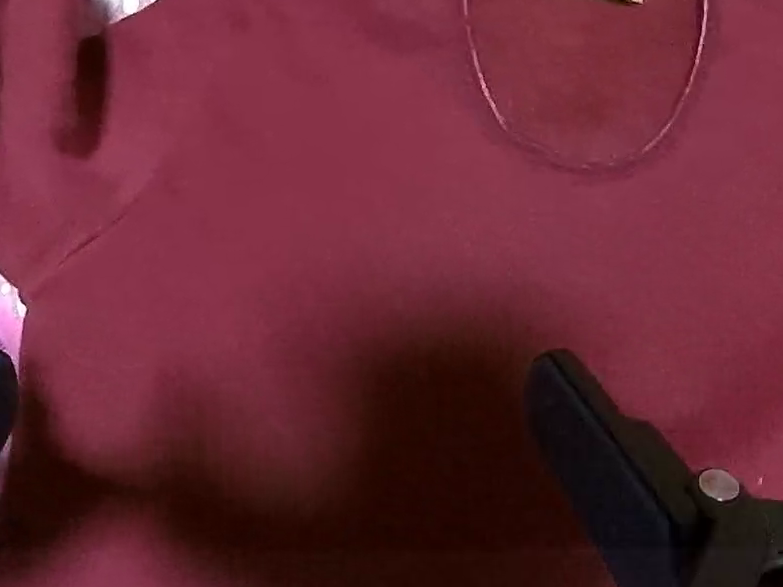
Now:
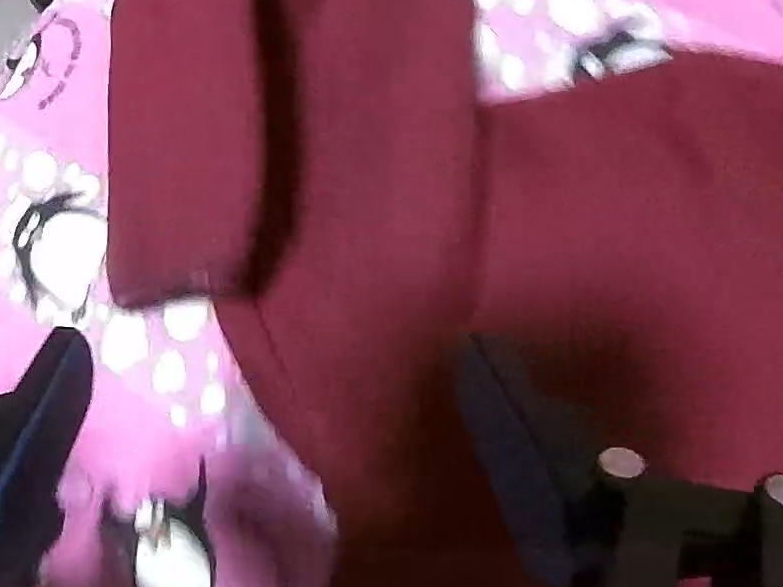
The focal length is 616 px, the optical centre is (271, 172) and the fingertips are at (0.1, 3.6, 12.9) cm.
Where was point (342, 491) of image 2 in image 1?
[30, 294]
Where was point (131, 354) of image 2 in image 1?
out of view
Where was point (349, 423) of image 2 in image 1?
[32, 248]
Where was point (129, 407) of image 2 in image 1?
out of view
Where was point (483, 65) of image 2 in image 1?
[111, 3]
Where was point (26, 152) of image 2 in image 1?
out of view
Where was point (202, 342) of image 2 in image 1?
out of view
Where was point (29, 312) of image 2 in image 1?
out of view
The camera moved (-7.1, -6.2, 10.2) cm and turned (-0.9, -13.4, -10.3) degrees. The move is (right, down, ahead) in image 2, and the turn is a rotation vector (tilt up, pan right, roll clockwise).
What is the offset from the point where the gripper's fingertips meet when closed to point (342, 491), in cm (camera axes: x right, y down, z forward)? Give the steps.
Same point in image 1: (30, 294)
Lens distortion: too large to triangulate
Estimated depth ≈ 15.6 cm
Right of the camera ≈ 2.0 cm
Down from the camera ≈ 9.0 cm
From the fingertips = (right, down, depth) - fingertips = (2.0, 9.0, 15.6) - (0.1, 3.6, 12.9) = (1.9, 5.4, 2.7) cm
Between the fingers? no
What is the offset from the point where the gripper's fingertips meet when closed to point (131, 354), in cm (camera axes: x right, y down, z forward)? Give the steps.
Same point in image 1: out of view, so can't triangulate
Estimated depth ≈ 21.1 cm
Right of the camera ≈ -5.0 cm
Down from the camera ≈ 6.5 cm
From the fingertips = (right, down, depth) - fingertips = (-5.0, 6.5, 21.1) - (0.1, 3.6, 12.9) = (-5.1, 2.9, 8.2) cm
Between the fingers? no
